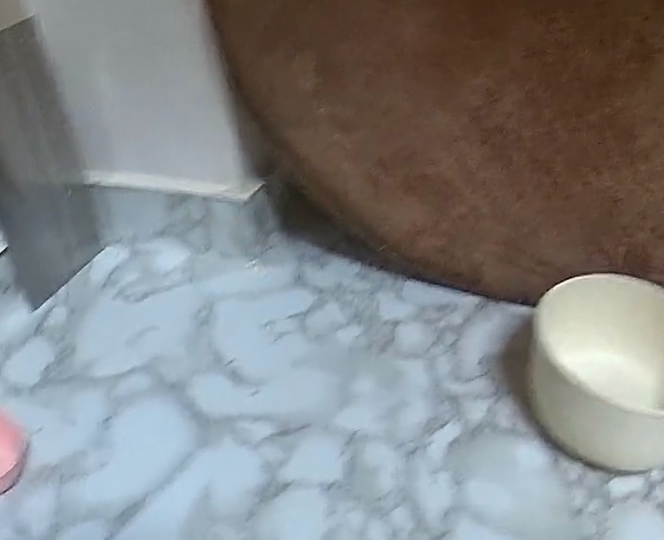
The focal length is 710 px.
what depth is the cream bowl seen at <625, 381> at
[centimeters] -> Depth: 41.7cm.
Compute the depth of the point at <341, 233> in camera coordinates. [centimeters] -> It's 56.0cm away.
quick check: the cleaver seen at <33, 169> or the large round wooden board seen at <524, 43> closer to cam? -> The large round wooden board, I think.
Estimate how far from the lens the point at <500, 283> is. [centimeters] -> The point at <500, 283> sits about 47.7cm away.
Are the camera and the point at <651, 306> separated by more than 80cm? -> no
